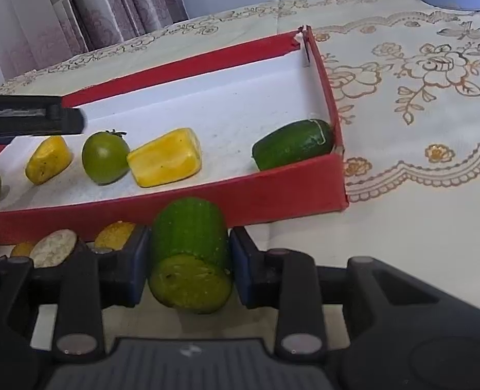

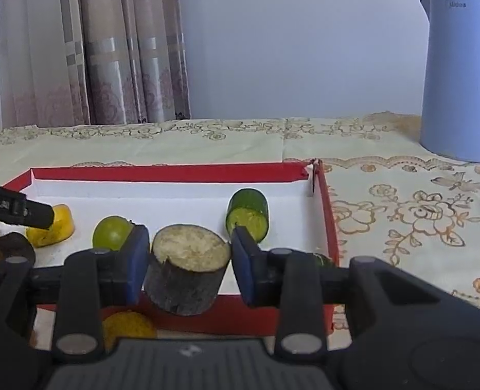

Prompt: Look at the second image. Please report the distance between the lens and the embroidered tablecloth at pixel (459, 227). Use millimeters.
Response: Maybe 298 millimetres.

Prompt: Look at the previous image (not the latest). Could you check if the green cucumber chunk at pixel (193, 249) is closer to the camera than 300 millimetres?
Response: yep

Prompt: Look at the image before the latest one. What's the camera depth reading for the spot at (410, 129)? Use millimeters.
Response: Around 227 millimetres.

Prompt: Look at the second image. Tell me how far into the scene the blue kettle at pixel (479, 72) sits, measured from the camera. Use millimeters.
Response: Estimated at 406 millimetres.

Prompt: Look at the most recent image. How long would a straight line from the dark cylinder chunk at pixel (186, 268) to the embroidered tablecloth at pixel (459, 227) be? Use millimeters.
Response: 274 millimetres or so.

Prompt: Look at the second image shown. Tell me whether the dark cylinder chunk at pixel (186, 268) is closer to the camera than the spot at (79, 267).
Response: nope

